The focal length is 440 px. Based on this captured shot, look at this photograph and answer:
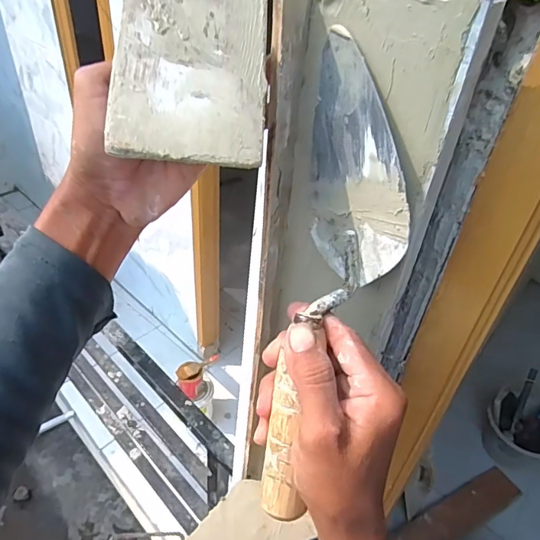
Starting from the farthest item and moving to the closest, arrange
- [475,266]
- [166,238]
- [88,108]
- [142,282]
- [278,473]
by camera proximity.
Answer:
1. [142,282]
2. [166,238]
3. [475,266]
4. [278,473]
5. [88,108]

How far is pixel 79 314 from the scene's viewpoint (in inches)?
11.16

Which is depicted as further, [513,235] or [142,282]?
[142,282]

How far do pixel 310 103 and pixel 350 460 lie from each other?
22.7cm

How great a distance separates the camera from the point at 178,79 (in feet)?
0.809

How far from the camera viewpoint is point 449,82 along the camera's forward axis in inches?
9.44

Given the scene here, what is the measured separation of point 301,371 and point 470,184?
6.98 inches

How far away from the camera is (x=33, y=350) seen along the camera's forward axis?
0.867ft

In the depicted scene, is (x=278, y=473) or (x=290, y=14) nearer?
(x=290, y=14)

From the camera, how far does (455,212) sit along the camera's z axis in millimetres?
325

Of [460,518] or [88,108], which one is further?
[460,518]

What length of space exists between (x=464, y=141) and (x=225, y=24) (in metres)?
0.174

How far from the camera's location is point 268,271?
371mm

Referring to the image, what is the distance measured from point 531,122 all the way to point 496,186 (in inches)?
1.75

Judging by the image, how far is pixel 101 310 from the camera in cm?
31.3

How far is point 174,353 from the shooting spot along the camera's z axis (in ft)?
7.829

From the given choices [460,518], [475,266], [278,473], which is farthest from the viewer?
[460,518]

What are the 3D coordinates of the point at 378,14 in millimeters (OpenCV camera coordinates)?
(61, -144, 249)

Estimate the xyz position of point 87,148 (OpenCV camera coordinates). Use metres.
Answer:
(-0.105, -0.070, 0.255)

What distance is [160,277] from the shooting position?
2225 millimetres

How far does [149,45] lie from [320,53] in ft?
0.348

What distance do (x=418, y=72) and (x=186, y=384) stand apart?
1.706 m

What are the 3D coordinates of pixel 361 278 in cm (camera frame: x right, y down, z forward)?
(6.3, 0.6, 30.6)
